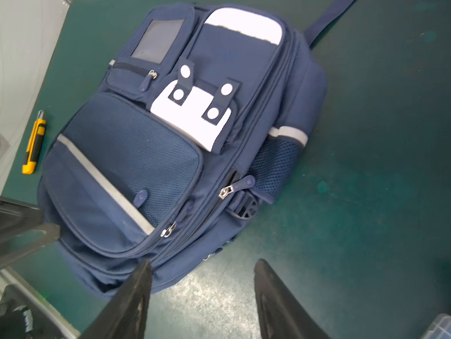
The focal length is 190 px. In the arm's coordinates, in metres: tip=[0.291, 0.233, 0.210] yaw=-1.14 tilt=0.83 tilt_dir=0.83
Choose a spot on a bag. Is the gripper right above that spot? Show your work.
Bag: at (185, 149)
Going straight down, the gripper lands at: (254, 238)
Offset right in the image ≈ -0.056 m
Offset up in the image ≈ 0.097 m
Image right, in the arm's axes = (cos(yaw), sin(yaw)) = (cos(-1.14), sin(-1.14)) = (0.418, -0.909)
Image up, in the arm's axes = (-sin(yaw), cos(yaw)) = (0.909, 0.418)
Move = offset right × image right + offset up × image up = -0.056 × (0.418, -0.909) + 0.097 × (0.909, 0.418) = (0.065, 0.091) m
Target = tip + move = (0.291, 0.233) + (0.065, 0.091) = (0.356, 0.324) m
Length of the move = √(0.065² + 0.091²) = 0.112 m
Lined up (within 0.02 m)? 0.112 ≥ 0.02, so no
